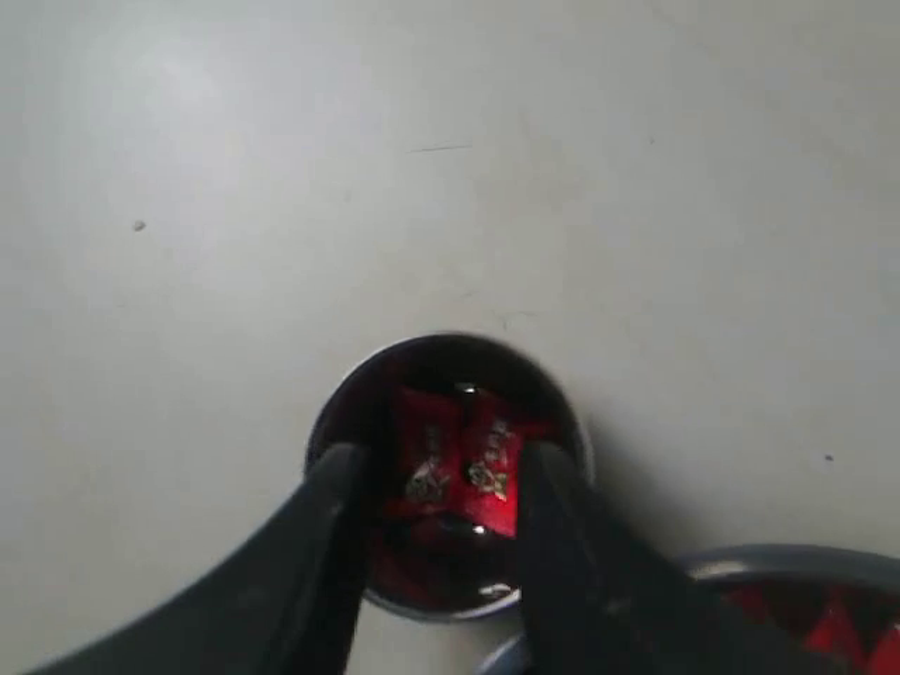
> Along the gripper's pointing direction, would the cup located at column 554, row 402 lie beyond a 8 centimetres advance? Answer yes or no.
no
> Checking alignment with the cup located at column 554, row 402: does the arm go left or right?
It's right for the cup located at column 554, row 402.
